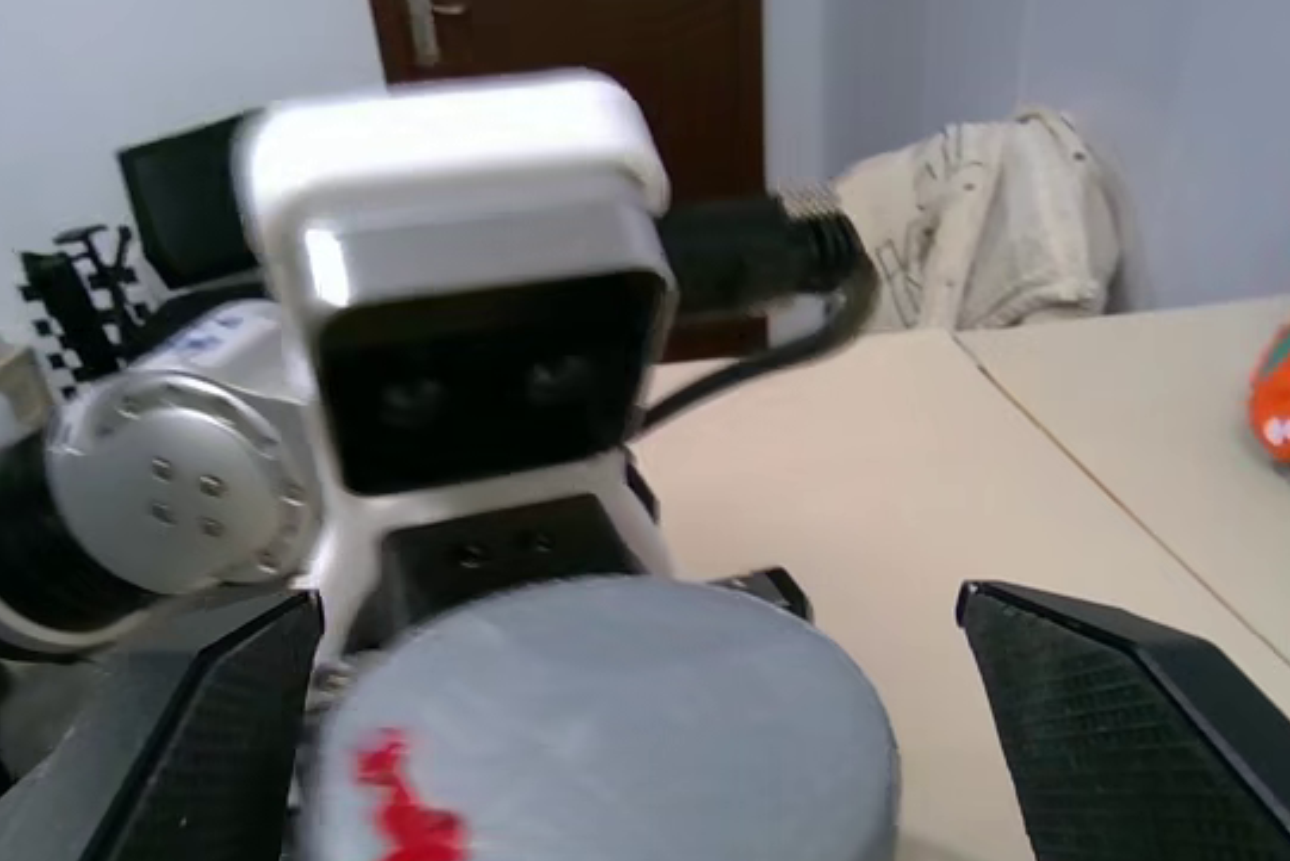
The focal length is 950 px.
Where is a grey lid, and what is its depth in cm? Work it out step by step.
Pixel: (664, 762)
Edge pixels: (313, 819), (895, 819)
Apparent size = 895 - 313 = 582 px
True size ~ 4.4 cm
Distance = focal length * true size / apparent size = 950 * 4.4 / 582 = 7.2 cm
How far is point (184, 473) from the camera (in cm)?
21.5
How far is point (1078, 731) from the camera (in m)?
0.080
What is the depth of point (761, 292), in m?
0.136
